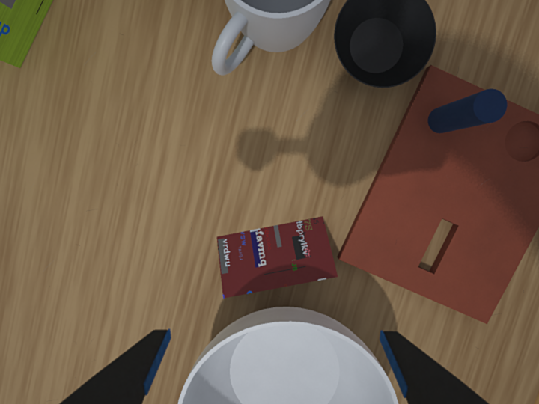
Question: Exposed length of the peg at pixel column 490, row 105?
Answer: Roughly 67 mm

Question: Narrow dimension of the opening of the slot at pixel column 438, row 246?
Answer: Roughly 17 mm

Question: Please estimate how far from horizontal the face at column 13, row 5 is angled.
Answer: Roughly 90 degrees

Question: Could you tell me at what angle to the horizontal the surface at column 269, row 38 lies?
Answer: Roughly 87 degrees

